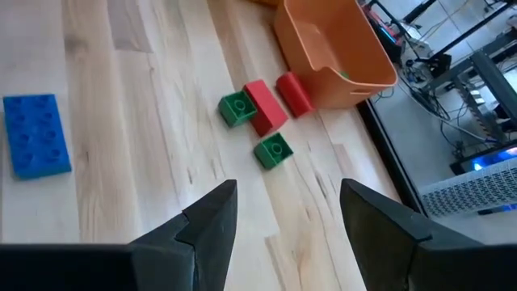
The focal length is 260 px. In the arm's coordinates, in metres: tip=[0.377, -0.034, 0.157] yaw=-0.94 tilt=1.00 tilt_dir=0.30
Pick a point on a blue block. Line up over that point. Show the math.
Blue block: pixel (40, 158)
Where the gripper would land: (195, 253)
Gap right in the image ≈ -0.129 m
Gap up in the image ≈ 0.052 m
Image right, in the arm's axes = (cos(yaw), sin(yaw)) = (cos(-0.94), sin(-0.94)) = (0.590, -0.808)
Image up, in the arm's axes = (-sin(yaw), cos(yaw)) = (0.808, 0.590)
Move = gap right × image right + gap up × image up = -0.129 × (0.590, -0.808) + 0.052 × (0.808, 0.590) = (-0.034, 0.135) m
New position = tip + move = (0.377, -0.034) + (-0.034, 0.135) = (0.343, 0.101) m
Distance to move = √((-0.034)² + 0.135²) = 0.139 m
Lined up already (within 0.02 m)? 0.139 ≥ 0.02, so no
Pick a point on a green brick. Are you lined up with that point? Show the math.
Green brick: pixel (271, 150)
Where the gripper would land: (195, 253)
Gap right in the image ≈ 0.066 m
Gap up in the image ≈ 0.112 m
Image right, in the arm's axes = (cos(yaw), sin(yaw)) = (cos(-0.94), sin(-0.94)) = (0.590, -0.808)
Image up, in the arm's axes = (-sin(yaw), cos(yaw)) = (0.808, 0.590)
Move = gap right × image right + gap up × image up = 0.066 × (0.590, -0.808) + 0.112 × (0.808, 0.590) = (0.129, 0.013) m
New position = tip + move = (0.377, -0.034) + (0.129, 0.013) = (0.506, -0.021) m
Distance to move = √(0.129² + 0.013²) = 0.130 m
Lined up (within 0.02 m)? 0.130 ≥ 0.02, so no
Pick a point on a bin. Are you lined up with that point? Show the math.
Bin: pixel (333, 49)
Where the gripper would land: (195, 253)
Gap right in the image ≈ 0.195 m
Gap up in the image ≈ 0.359 m
Image right, in the arm's axes = (cos(yaw), sin(yaw)) = (cos(-0.94), sin(-0.94)) = (0.590, -0.808)
Image up, in the arm's axes = (-sin(yaw), cos(yaw)) = (0.808, 0.590)
Move = gap right × image right + gap up × image up = 0.195 × (0.590, -0.808) + 0.359 × (0.808, 0.590) = (0.405, 0.054) m
New position = tip + move = (0.377, -0.034) + (0.405, 0.054) = (0.782, 0.020) m
Distance to move = √(0.405² + 0.054²) = 0.409 m
Lined up (within 0.02 m)? 0.409 ≥ 0.02, so no
